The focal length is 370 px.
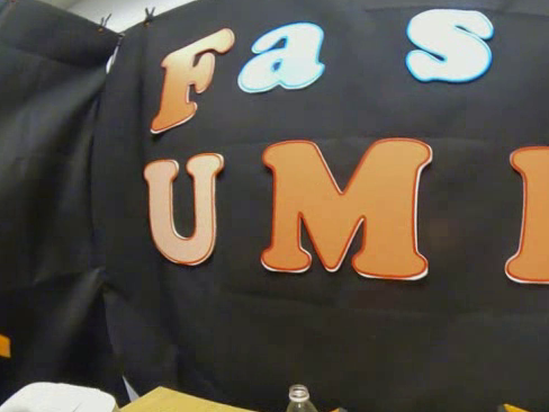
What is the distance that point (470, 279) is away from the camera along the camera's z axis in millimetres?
654

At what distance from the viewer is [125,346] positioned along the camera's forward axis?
1.26m

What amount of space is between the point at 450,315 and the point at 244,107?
0.78 m

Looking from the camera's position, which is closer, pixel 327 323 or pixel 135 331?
pixel 327 323

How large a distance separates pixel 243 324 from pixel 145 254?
46.5 cm

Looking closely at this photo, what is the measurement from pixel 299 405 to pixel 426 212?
52.3 centimetres

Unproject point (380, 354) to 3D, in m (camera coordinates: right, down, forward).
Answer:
(0.227, 0.386, 0.744)

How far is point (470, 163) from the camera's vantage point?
66.7cm

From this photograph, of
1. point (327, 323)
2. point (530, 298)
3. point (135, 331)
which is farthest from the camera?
point (135, 331)

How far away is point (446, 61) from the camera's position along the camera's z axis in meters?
0.70

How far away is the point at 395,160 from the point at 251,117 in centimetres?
40.6

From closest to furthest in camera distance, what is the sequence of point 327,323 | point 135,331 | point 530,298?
point 530,298 → point 327,323 → point 135,331

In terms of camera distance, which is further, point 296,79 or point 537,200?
point 296,79

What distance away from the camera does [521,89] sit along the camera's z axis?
0.62m

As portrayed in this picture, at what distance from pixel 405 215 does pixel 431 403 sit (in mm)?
513

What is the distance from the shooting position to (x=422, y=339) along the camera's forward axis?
69.7 cm

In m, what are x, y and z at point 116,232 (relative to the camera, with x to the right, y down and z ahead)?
(-0.591, 0.082, 1.239)

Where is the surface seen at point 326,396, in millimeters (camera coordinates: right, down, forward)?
(100, 552, 817)

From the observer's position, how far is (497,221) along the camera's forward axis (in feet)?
2.08

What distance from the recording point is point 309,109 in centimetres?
85.4

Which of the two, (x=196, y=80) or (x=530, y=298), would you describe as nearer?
(x=530, y=298)

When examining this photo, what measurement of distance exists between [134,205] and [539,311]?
1.24 m

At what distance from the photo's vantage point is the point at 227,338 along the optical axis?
3.226 ft
